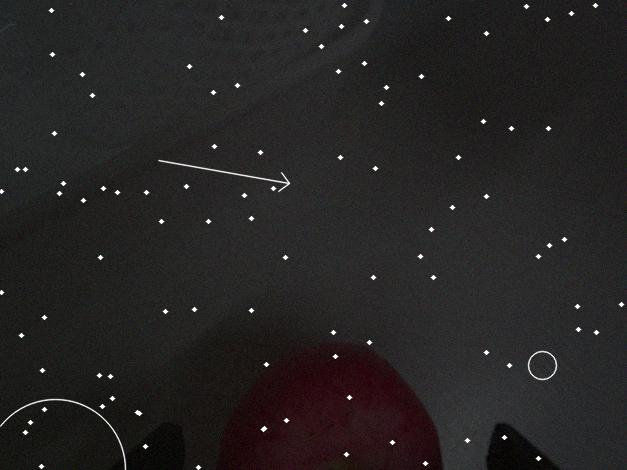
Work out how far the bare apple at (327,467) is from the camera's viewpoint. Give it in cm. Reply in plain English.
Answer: Around 7.9 centimetres.
